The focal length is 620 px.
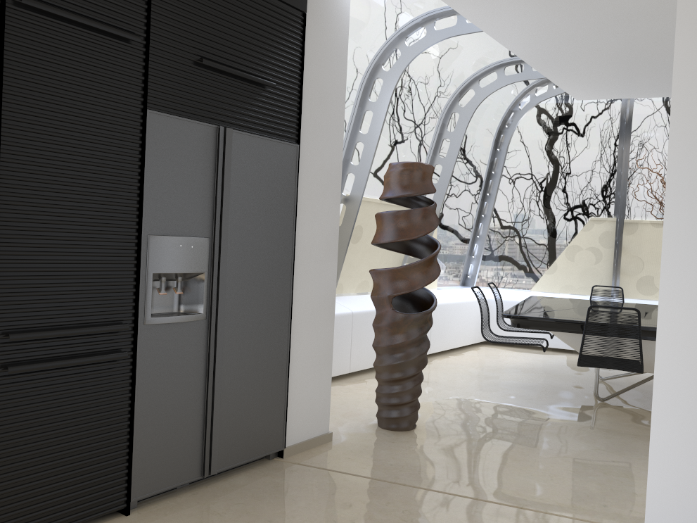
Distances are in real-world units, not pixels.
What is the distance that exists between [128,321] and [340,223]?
346 cm

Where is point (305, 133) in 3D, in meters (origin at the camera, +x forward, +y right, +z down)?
(3.61, -0.25, -0.74)

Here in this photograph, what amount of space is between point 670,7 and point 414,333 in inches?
107

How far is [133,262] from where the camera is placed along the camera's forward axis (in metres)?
2.73

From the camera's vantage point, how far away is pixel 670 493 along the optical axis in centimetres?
157

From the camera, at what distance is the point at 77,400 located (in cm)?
256

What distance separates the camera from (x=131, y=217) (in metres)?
2.71

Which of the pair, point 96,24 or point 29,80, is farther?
point 96,24

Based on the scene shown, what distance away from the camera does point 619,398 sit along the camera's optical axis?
5552 millimetres

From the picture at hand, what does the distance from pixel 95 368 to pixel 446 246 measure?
6.03m

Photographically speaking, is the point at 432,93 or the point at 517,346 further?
the point at 517,346

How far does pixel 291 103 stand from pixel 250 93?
1.01ft

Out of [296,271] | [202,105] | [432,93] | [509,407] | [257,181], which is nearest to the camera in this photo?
[202,105]

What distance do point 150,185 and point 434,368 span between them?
439 cm

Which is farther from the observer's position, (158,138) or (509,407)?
(509,407)

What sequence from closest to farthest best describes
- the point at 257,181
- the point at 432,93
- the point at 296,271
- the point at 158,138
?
the point at 158,138 < the point at 257,181 < the point at 296,271 < the point at 432,93

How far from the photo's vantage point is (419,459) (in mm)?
3706

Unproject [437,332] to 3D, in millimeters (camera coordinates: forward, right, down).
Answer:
(7171, 1019, 816)

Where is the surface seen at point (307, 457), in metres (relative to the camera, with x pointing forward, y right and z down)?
(3.64, -0.24, 1.14)

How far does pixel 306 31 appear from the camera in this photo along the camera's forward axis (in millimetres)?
3564

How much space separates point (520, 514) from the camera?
9.83 feet

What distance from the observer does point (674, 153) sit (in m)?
1.57

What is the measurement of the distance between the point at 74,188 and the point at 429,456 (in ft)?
8.22
